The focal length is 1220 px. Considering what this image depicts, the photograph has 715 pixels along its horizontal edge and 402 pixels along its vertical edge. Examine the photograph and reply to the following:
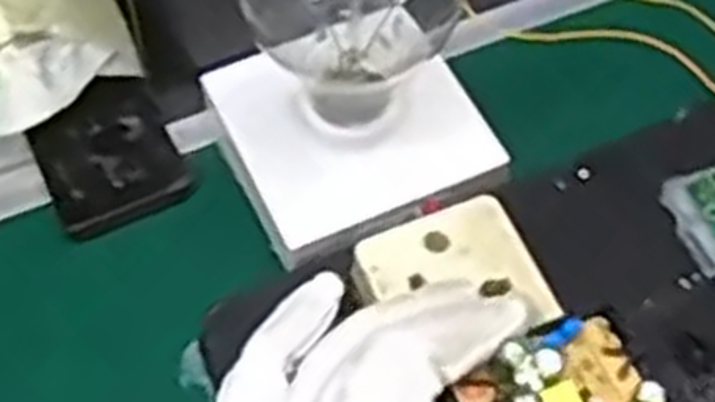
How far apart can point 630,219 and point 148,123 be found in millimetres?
187

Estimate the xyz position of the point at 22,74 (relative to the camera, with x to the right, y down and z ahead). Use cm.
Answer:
(-12.2, -4.6, 44.6)

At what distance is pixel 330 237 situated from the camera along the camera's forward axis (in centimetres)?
42.7

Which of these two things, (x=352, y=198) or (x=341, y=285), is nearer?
(x=341, y=285)

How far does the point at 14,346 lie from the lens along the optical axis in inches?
19.21

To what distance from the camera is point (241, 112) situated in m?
0.452

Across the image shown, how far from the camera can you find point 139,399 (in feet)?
1.694

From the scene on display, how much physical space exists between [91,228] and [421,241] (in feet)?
0.448

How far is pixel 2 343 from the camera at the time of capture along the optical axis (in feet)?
1.591

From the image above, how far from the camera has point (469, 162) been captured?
0.441 metres

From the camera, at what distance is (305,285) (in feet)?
1.248

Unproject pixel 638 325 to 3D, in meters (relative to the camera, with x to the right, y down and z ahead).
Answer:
(0.095, 0.042, 0.410)

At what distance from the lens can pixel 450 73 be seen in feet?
1.494

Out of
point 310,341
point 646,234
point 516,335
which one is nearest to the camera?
point 516,335

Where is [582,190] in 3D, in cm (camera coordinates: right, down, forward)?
(8.0, -0.4, 43.3)

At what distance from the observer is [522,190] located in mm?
439

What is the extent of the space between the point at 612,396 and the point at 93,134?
0.757 ft

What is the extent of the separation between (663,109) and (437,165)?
90 millimetres

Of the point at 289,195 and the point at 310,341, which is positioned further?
the point at 289,195

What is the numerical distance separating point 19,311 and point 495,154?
0.198m

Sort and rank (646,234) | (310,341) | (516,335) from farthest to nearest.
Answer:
(646,234) → (310,341) → (516,335)

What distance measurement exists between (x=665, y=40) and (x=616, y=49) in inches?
0.72

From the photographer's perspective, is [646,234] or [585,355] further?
[646,234]
